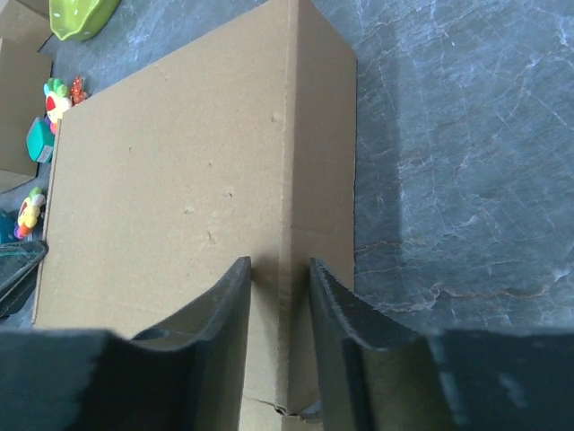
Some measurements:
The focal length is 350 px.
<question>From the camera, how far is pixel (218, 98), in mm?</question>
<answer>177 millimetres.</answer>
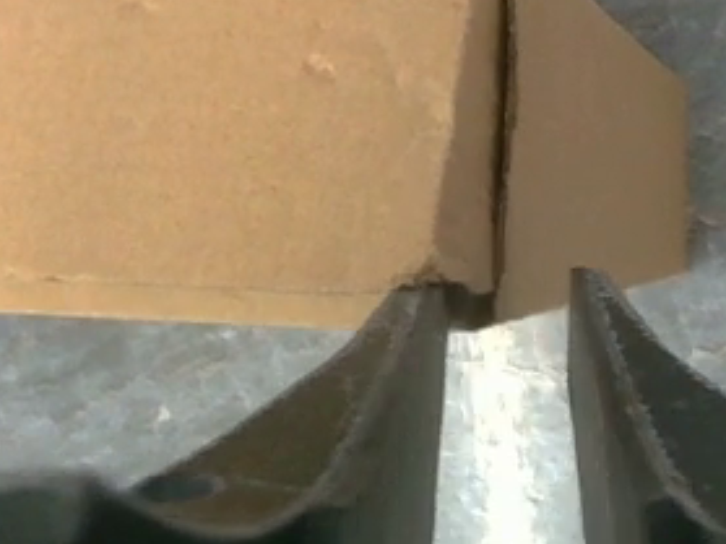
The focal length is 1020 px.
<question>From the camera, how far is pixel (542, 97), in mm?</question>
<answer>174 millimetres.</answer>
